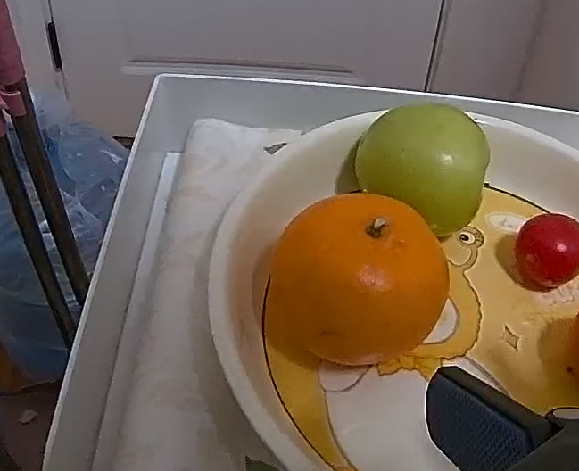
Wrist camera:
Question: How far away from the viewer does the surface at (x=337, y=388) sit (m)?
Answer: 0.234 m

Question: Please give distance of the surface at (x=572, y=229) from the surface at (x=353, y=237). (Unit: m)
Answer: 0.111 m

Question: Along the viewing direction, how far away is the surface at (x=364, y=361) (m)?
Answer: 0.224 m

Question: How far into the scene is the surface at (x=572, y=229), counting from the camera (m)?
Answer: 0.264 m

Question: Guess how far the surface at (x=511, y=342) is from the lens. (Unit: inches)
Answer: 10.0 in

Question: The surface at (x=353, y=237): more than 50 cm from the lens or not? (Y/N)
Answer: N

